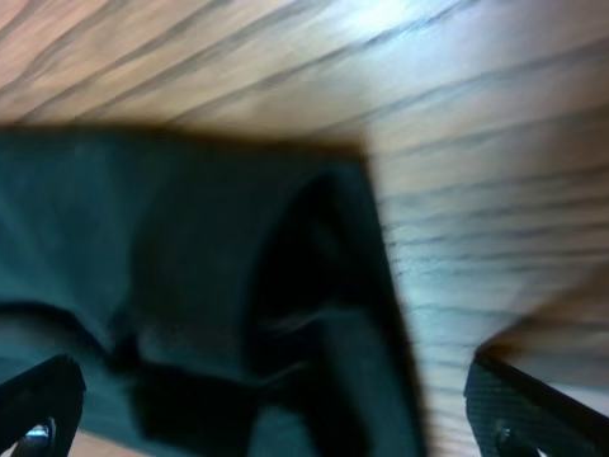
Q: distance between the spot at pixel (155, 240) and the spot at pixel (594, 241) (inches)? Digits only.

4.0

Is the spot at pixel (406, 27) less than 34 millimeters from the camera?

no

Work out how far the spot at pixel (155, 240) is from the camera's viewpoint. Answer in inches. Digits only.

4.6

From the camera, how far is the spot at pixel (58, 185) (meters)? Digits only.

0.123

